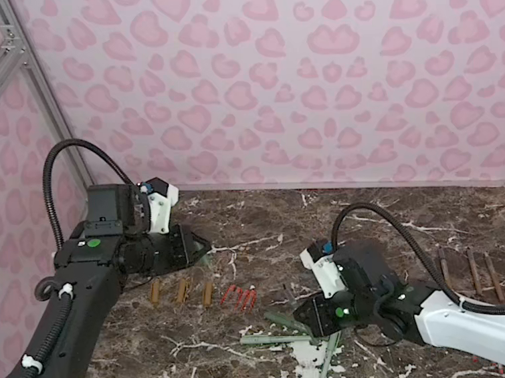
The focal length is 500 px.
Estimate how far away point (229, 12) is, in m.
0.941
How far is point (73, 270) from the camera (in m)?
0.574
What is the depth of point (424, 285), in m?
0.672
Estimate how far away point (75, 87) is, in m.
1.055
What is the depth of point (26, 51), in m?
0.953
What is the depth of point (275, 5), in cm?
93.8
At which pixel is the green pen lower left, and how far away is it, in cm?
(248, 338), 96.5 cm
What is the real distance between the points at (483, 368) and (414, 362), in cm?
12.8
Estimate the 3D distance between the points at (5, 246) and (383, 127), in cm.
81.4
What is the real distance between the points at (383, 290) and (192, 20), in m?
0.633
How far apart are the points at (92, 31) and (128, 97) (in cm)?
15.1
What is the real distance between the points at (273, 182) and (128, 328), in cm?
49.6
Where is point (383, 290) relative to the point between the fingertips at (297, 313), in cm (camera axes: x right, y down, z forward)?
12.2, -6.2, -17.3
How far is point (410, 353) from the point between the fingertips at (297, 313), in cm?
24.2
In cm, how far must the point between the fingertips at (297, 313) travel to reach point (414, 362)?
24.7
